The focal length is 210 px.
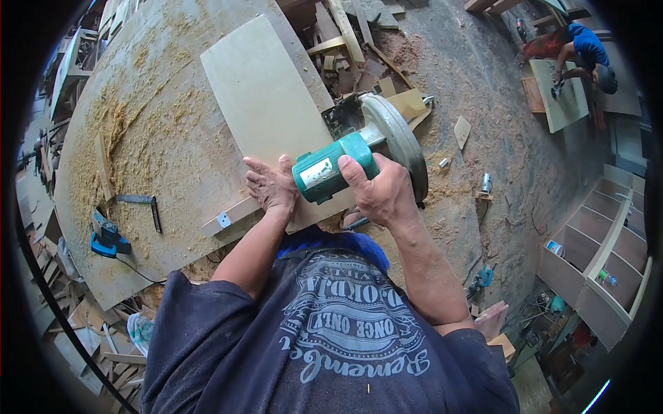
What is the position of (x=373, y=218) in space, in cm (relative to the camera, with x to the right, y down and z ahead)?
(4.5, 1.1, 27.2)

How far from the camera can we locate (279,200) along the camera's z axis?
43.1 cm

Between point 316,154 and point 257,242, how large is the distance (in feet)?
0.604

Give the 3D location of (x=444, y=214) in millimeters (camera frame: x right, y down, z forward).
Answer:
(730, 38, 1334)

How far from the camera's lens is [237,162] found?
480 millimetres

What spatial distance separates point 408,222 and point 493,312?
2.219 meters

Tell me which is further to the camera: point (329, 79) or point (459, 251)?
point (459, 251)

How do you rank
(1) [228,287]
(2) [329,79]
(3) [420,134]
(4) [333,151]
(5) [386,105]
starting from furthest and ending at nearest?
1. (3) [420,134]
2. (2) [329,79]
3. (4) [333,151]
4. (5) [386,105]
5. (1) [228,287]

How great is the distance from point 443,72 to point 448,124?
1.516 feet

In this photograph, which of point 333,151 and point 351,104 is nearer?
point 333,151

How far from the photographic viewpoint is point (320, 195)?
1.237 feet

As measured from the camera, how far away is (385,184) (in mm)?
260

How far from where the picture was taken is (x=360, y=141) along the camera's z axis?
0.920 feet

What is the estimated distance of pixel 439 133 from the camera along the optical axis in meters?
1.188

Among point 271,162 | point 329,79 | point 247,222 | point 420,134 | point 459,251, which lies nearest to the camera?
point 271,162

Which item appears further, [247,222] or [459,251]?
[459,251]

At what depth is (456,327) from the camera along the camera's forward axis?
0.253 metres

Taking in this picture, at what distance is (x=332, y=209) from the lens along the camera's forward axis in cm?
48.7

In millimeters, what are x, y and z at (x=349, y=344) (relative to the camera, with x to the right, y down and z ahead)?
(12, 155, 207)

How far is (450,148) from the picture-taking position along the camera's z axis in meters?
1.205

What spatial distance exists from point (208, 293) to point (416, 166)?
0.339 meters

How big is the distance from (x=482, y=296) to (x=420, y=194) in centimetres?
208.5

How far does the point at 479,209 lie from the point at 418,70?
1164mm
